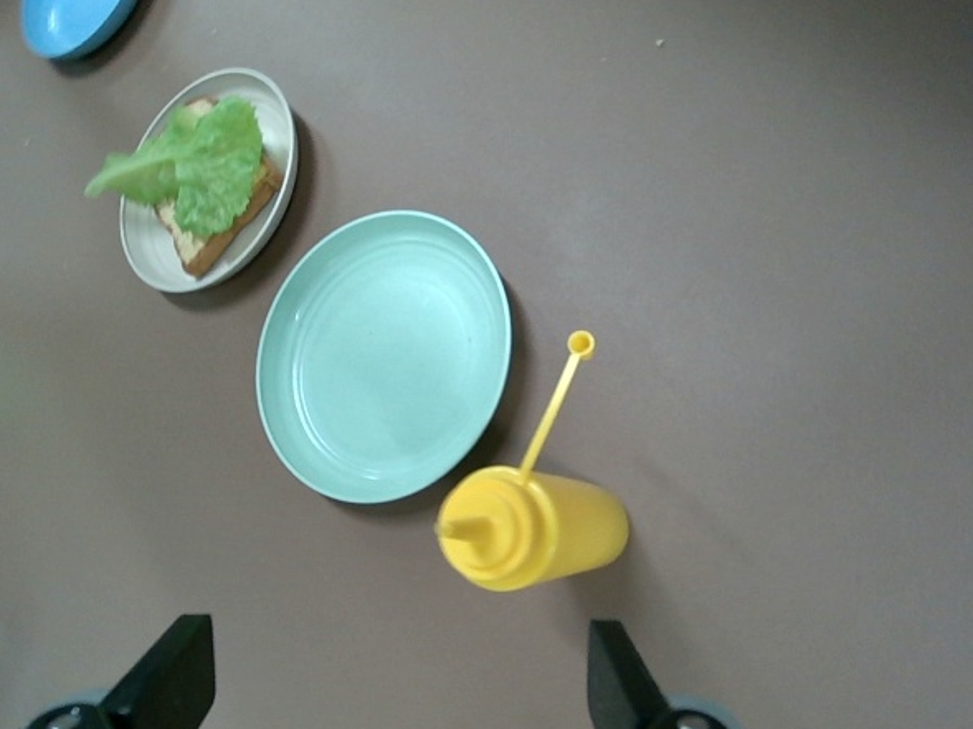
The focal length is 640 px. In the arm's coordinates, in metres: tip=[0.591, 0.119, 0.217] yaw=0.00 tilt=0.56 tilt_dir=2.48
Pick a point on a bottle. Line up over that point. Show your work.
Bottle: at (536, 526)
Going straight down, the gripper lands at: (600, 578)
Error right in the image ≈ 0.010 m (as if seen from straight overhead; perspective puts the point's pixel left of the landing spot)
Error up in the image ≈ 0.027 m
Image right, in the arm's axes = (cos(yaw), sin(yaw)) = (cos(0.00), sin(0.00)) = (1.000, 0.000)
Image up, in the arm's axes = (-sin(yaw), cos(yaw)) = (0.000, 1.000)
Move = error right × image right + error up × image up = 0.010 × (1.000, 0.000) + 0.027 × (0.000, 1.000) = (0.010, 0.027) m
Goal = tip + move = (0.591, 0.119) + (0.010, 0.027) = (0.601, 0.146) m
Distance to move = √(0.010² + 0.027²) = 0.029 m
Already lined up (within 0.02 m)? 0.029 ≥ 0.02, so no
